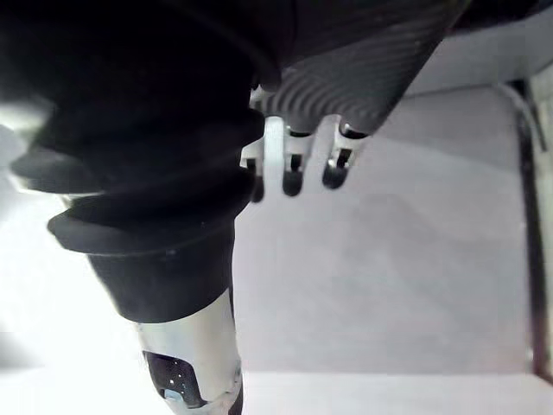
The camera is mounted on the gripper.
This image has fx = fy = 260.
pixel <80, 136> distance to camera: 8.3 centimeters.
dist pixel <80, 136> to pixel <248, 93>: 6.0 centimeters.
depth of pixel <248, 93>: 10.1 centimeters.
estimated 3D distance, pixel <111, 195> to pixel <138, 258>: 4.2 centimeters.
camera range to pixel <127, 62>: 7.8 centimeters.
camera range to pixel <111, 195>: 9.6 centimeters.
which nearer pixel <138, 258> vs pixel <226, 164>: Pixel <226, 164>.
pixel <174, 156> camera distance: 9.5 centimeters.
